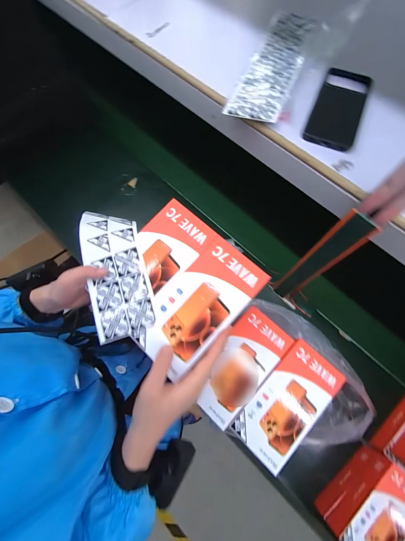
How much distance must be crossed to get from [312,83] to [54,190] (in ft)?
2.756

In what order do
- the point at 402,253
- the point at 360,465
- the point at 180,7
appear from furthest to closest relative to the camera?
the point at 360,465
the point at 180,7
the point at 402,253

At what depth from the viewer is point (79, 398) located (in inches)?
12.52

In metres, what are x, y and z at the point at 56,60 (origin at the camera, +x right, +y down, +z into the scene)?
(-0.423, -0.606, 0.710)

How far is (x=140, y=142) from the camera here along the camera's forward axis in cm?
84.1

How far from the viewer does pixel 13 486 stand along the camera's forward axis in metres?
0.196

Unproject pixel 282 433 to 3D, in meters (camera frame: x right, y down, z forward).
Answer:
(0.120, 0.245, 0.371)

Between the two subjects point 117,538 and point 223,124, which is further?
point 223,124

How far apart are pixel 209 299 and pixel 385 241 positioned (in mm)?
286

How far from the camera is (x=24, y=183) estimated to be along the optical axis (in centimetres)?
85.1

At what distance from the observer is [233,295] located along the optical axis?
0.320 meters

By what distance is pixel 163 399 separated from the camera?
0.277 m

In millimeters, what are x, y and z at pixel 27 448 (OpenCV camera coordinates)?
(-159, 162, 224)

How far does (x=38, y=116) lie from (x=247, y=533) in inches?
74.16

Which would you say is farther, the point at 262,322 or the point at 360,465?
the point at 360,465

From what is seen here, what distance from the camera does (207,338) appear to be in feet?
1.024

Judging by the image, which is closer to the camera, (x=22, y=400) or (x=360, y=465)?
(x=22, y=400)

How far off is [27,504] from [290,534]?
1509mm

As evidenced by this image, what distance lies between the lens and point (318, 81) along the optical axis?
42.3 centimetres

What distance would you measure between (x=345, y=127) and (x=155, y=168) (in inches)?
23.36

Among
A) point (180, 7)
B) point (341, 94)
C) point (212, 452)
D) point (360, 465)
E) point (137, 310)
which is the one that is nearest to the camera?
point (137, 310)

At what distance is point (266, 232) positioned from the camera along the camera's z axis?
0.800 meters

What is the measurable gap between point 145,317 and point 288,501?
1514mm
